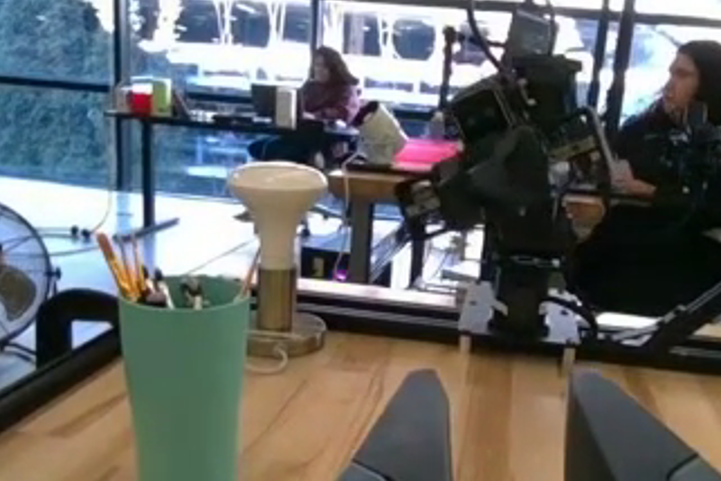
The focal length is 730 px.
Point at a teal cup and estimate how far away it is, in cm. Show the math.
Pixel: (185, 345)
Opposite edges: (129, 393), (241, 393)
Apparent size = 241 - 129 = 112 px
Physical size ~ 6.5 cm
Depth = focal length * physical size / apparent size = 730 * 6.5 / 112 = 42.4 cm
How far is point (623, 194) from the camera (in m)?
2.09
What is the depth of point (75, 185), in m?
4.61
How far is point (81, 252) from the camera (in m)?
3.84
